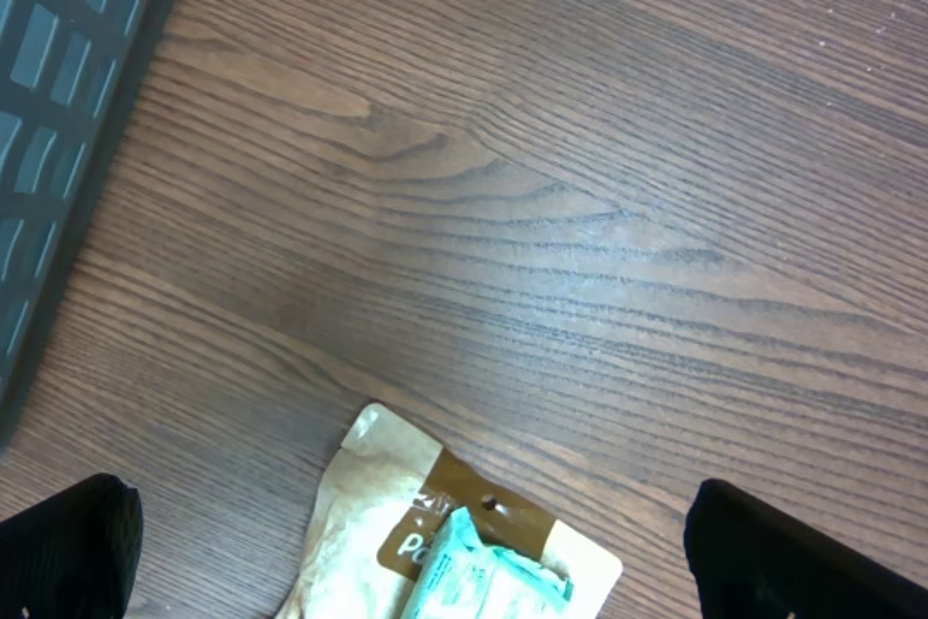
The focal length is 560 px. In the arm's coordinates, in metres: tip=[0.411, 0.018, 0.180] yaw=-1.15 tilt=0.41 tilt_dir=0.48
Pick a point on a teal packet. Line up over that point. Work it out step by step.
Teal packet: pixel (483, 583)
Going straight down, the gripper lands at: (409, 362)
Offset right in the image: about 0.034 m
Offset up in the image: about -0.094 m
Image right, in the arm's axes = (cos(yaw), sin(yaw)) = (cos(-1.15), sin(-1.15)) = (0.408, -0.913)
Image up, in the arm's axes = (-sin(yaw), cos(yaw)) = (0.913, 0.408)
Move = offset right * image right + offset up * image up = 0.034 * (0.408, -0.913) + (-0.094) * (0.913, 0.408) = (-0.072, -0.069) m
Target = tip + move = (0.411, 0.018) + (-0.072, -0.069) = (0.339, -0.051) m
Length of the move = sqrt((-0.072)^2 + (-0.069)^2) = 0.100 m
Lined up before the move (within 0.02 m)? 0.100 >= 0.02, so no
